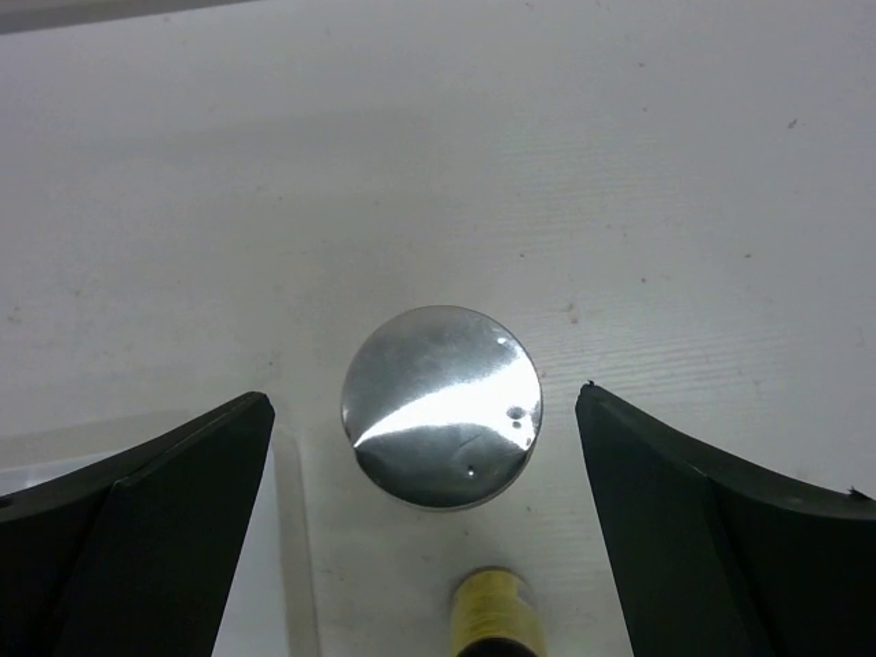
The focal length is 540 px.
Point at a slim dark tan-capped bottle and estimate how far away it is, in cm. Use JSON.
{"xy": [494, 619], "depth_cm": 20.2}
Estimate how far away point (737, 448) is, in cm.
28.4
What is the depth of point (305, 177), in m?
0.338
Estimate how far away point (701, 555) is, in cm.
7.8
